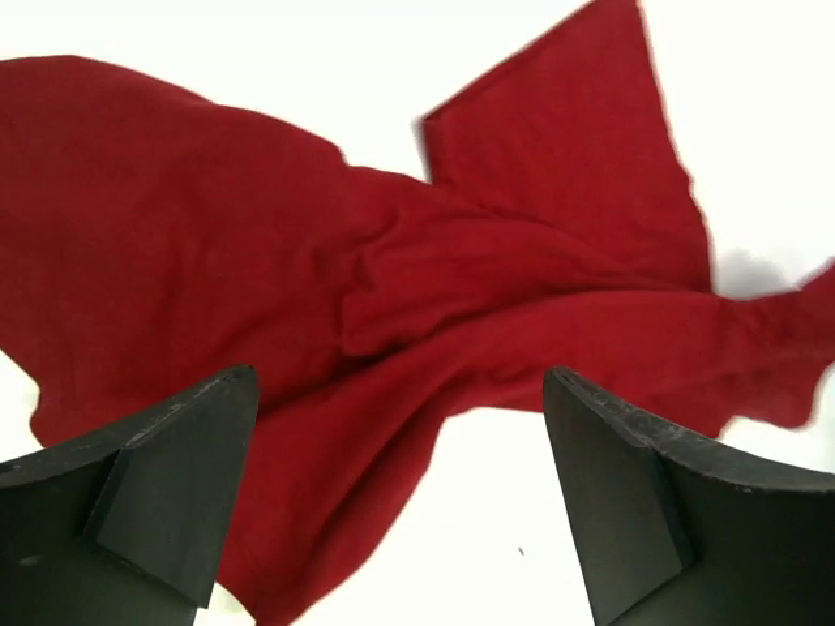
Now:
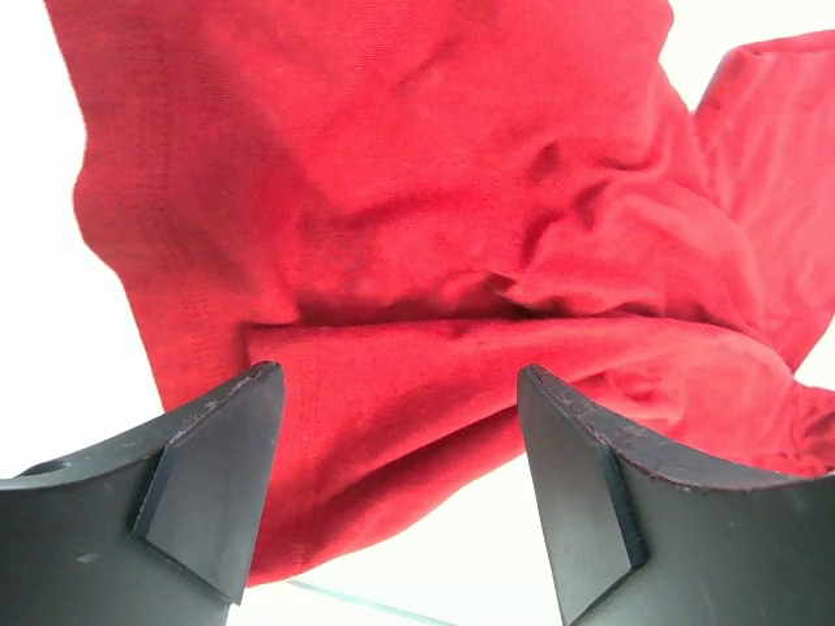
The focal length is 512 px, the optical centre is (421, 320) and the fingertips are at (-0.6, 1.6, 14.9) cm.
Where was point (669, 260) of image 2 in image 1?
[474, 270]
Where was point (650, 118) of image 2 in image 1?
[359, 204]
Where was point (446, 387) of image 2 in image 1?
[345, 436]
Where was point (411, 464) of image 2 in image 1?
[349, 505]
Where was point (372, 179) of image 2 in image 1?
[215, 327]
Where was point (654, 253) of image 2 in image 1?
[455, 273]
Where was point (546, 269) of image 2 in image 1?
[360, 327]
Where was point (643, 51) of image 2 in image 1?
[323, 175]
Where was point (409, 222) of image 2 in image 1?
[253, 341]
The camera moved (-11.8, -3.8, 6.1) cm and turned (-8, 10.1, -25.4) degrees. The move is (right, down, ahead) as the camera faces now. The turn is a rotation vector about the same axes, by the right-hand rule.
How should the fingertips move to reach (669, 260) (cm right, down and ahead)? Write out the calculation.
In image 1: (474, 270)
Lens distortion: small
Corrected for the turn = (474, 270) rotated by (8, -10.1, 25.4) degrees = (419, 207)
Disparity in x = 419 − 669 = -250 px
Pixels from centre = 419 − 421 = -2 px
Depth = (focal length × move right − pixels from centre × move ahead) ÷ disparity = (512 × (-11.8) − (-2) × 6.1) ÷ (-250) = (-6041.6 − (-12.2)) ÷ (-250) = -6029.4 ÷ (-250) = 24.1 cm
Right of the camera = (x − centre x) × depth ÷ focal length = (669 − 421) × 24.1 ÷ 512 = 11.7 cm
Down from the camera = (y − centre y) × depth ÷ focal length = (260 − 320) × 24.1 ÷ 512 = -2.8 cm
Offset = (right, down, depth) − fingertips = (11.7, -2.8, 24.1) − (-0.6, 1.6, 14.9) = (12.3, -4.4, 9.2) cm
Between the fingers? no
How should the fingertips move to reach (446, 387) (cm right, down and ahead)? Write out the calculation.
In image 1: (345, 436)
Lens distortion: small
Corrected for the turn = (345, 436) rotated by (8, -10.1, 25.4) degrees = (225, 304)
Disparity in x = 225 − 446 = -221 px
Pixels from centre = 225 − 421 = -196 px
Depth = (focal length × move right − pixels from centre × move ahead) ÷ disparity = (512 × (-11.8) − (-196) × 6.1) ÷ (-221) = (-6041.6 − (-1195.6)) ÷ (-221) = -4846 ÷ (-221) = 21.9 cm
Right of the camera = (x − centre x) × depth ÷ focal length = (446 − 421) × 21.9 ÷ 512 = 1.1 cm
Down from the camera = (y − centre y) × depth ÷ focal length = (387 − 320) × 21.9 ÷ 512 = 2.9 cm
Offset = (right, down, depth) − fingertips = (1.1, 2.9, 21.9) − (-0.6, 1.6, 14.9) = (1.7, 1.3, 7.0) cm
Between the fingers? no
